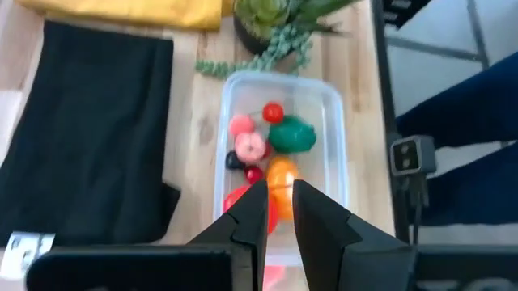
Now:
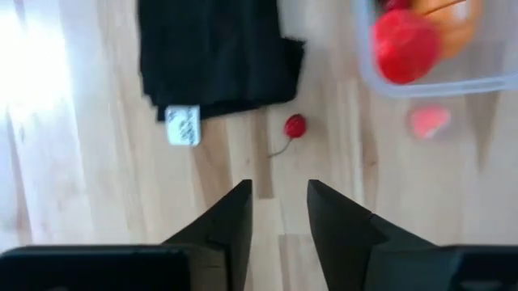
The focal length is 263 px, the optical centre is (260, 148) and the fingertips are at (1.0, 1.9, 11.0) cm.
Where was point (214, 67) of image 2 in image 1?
[86, 199]
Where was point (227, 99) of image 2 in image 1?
[91, 233]
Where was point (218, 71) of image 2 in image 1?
[89, 203]
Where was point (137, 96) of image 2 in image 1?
out of view
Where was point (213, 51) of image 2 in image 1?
[90, 181]
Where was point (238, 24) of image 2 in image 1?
[123, 163]
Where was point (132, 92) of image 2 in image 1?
out of view
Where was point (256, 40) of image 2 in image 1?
[137, 181]
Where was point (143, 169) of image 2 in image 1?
out of view
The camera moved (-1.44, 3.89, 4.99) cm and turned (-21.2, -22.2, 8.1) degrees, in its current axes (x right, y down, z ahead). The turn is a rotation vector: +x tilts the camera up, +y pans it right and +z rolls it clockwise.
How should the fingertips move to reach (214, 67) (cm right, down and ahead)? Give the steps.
In image 1: (86, 199)
Lens distortion: small
With the camera's turn undone = (86, 199) rotated by (21.2, 22.2, -8.1) degrees = (210, 113)
Disparity in y = 113 − 67 = 46 px
Pixels from centre = 113 − 148 = -35 px
Depth = (focal length × move down − pixels from centre × move ahead) / disparity = (263 × 3.89 − (-35) × 4.99) / 46 = (1023.07 − (-174.65)) / 46 = 1197.72 / 46 = 26.0 cm
Right of the camera = (x − centre x) × depth / focal length = (214 − 260) × 26.0 / 263 = -4.5 cm
Down from the camera = (y − centre y) × depth / focal length = (67 − 148) × 26.0 / 263 = -8.0 cm
From the fingertips = (right, down, depth) − fingertips = (-4.5, -8.0, 26.0) − (1.0, 1.9, 11.0) = (-5.5, -9.9, 15.0) cm
Between the fingers? no
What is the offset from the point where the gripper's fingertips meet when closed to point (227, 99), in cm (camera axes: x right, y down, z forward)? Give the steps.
In image 1: (91, 233)
Lens distortion: small
With the camera's turn undone = (91, 233) rotated by (21.2, 22.2, -8.1) degrees = (221, 140)
Disparity in y = 140 − 99 = 41 px
Pixels from centre = 140 − 148 = -8 px
Depth = (focal length × move down − pixels from centre × move ahead) / disparity = (263 × 3.89 − (-8) × 4.99) / 41 = (1023.07 − (-39.92)) / 41 = 1062.99 / 41 = 25.9 cm
Right of the camera = (x − centre x) × depth / focal length = (227 − 260) × 25.9 / 263 = -3.2 cm
Down from the camera = (y − centre y) × depth / focal length = (99 − 148) × 25.9 / 263 = -4.8 cm
From the fingertips = (right, down, depth) − fingertips = (-3.2, -4.8, 25.9) − (1.0, 1.9, 11.0) = (-4.2, -6.7, 14.9) cm
Between the fingers? no
